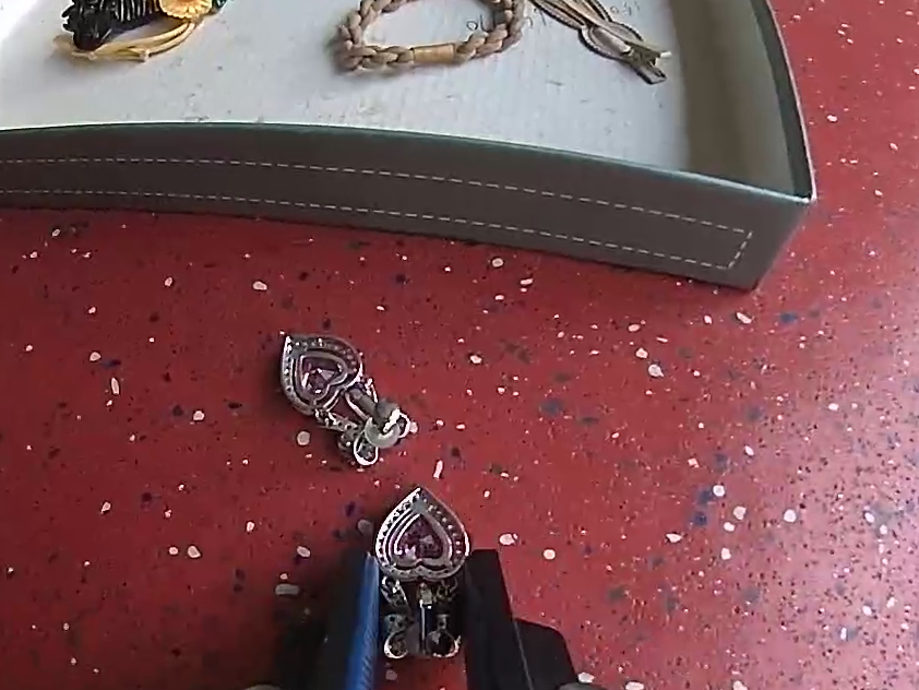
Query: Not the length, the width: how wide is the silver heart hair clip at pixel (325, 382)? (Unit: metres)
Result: 0.015 metres
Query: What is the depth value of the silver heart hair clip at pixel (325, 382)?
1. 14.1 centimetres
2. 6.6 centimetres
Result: 1
